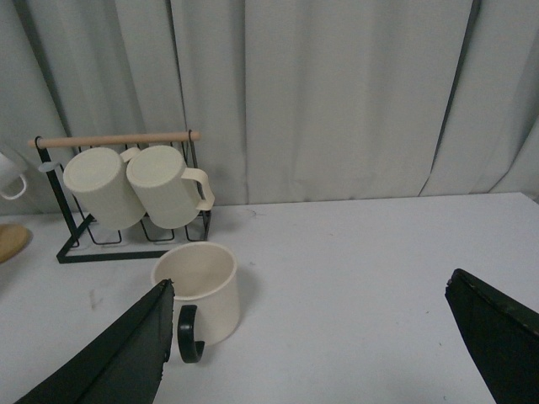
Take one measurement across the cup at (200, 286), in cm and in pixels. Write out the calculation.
Real size ≈ 11.9 cm
Endpoints: (184, 245), (221, 340)
Apparent size = √((221 − 184)² + (340 − 245)²) = 102 px
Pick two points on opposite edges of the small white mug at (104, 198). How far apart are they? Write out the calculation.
Real size ≈ 11.5 cm
Endpoints: (99, 147), (107, 227)
Apparent size = √((107 − 99)² + (227 − 147)²) = 80 px
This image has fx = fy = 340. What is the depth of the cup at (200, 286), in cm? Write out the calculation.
Distance from the camera = focal length × real size ÷ apparent size = 340 × 11.9 ÷ 102 = 39.7 cm
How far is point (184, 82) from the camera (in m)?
0.49
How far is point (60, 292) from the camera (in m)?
0.47
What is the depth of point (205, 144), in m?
0.57
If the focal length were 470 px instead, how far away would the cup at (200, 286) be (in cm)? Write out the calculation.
Distance from the camera = focal length × real size ÷ apparent size = 470 × 11.9 ÷ 102 = 54.8 cm
